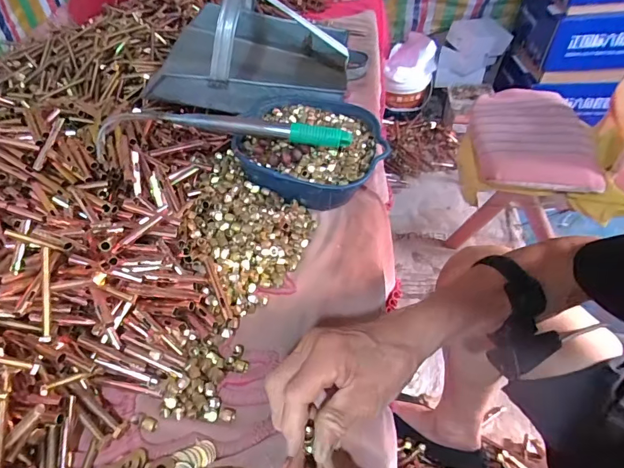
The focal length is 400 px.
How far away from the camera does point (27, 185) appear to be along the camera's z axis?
1.765 feet

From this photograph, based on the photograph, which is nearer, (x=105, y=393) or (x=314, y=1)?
(x=105, y=393)

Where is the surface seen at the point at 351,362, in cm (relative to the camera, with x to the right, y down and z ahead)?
(2.8, 9.8, 31.4)

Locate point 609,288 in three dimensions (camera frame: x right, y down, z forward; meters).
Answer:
(0.271, 0.049, 0.401)

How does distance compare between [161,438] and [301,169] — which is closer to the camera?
[161,438]

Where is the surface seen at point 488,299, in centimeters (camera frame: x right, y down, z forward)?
(15.7, 5.9, 38.4)

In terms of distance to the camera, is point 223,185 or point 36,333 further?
point 223,185

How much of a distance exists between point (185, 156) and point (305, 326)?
333 millimetres

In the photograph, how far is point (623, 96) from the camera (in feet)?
3.369

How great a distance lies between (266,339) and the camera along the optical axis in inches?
18.71

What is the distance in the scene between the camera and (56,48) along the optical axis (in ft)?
2.809

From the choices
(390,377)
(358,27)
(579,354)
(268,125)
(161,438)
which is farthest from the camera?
(358,27)

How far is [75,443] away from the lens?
395mm

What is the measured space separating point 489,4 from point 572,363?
158.2cm

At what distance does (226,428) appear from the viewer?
407 mm

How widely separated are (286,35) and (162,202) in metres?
0.574

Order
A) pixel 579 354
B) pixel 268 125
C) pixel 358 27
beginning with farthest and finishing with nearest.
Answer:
1. pixel 358 27
2. pixel 268 125
3. pixel 579 354

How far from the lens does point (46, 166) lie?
1.841 feet

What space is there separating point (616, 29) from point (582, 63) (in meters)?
0.118

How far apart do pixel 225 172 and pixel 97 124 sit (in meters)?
0.212

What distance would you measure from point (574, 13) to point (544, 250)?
1262mm

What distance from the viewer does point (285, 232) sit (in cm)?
56.9

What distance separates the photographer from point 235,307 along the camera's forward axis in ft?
1.618
